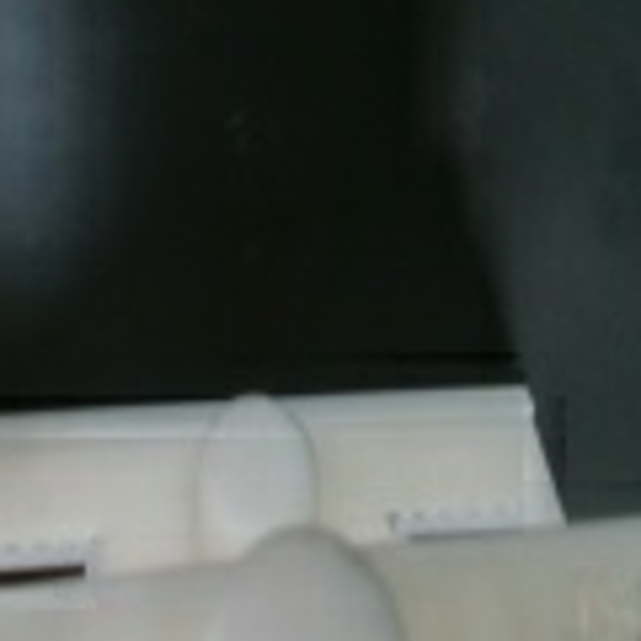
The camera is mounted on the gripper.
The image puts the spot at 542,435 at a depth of 17.7 centimetres.
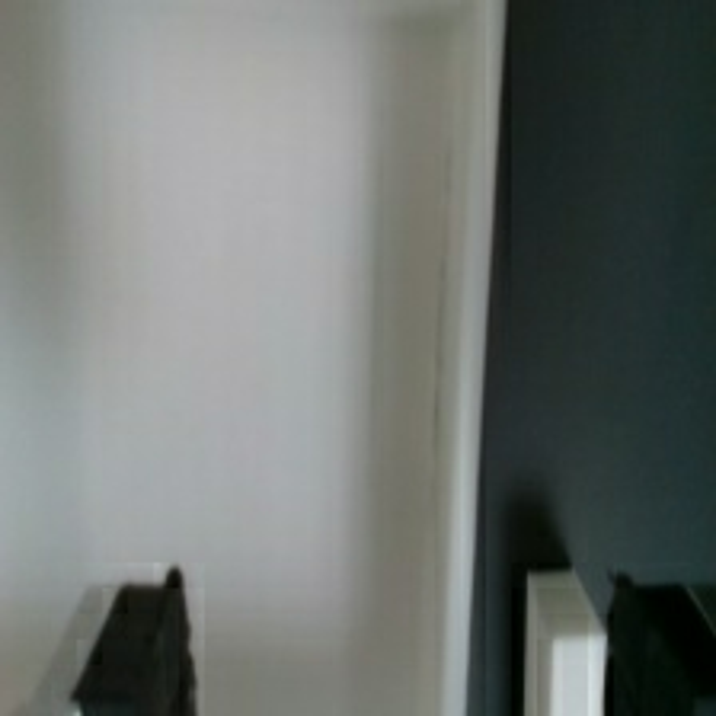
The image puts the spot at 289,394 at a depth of 21.1 centimetres.
